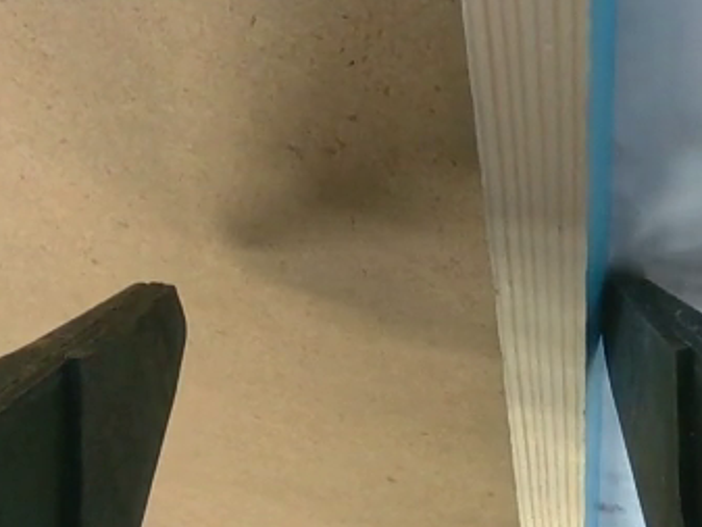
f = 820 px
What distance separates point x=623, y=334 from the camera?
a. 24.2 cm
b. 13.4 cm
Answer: b
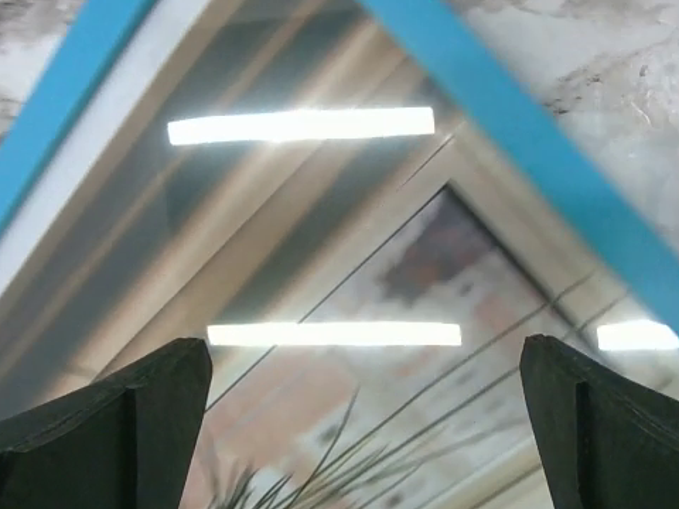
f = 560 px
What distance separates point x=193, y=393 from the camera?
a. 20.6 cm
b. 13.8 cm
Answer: b
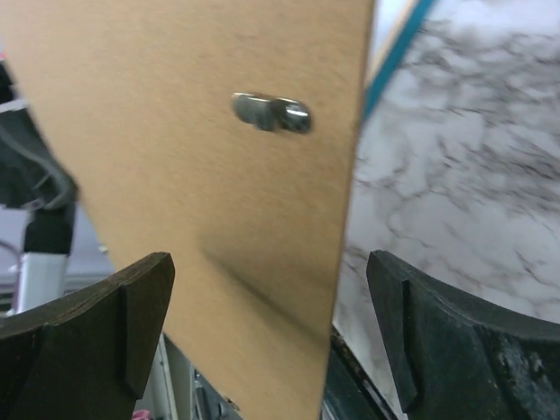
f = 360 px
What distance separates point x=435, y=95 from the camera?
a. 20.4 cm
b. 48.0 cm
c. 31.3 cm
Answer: c
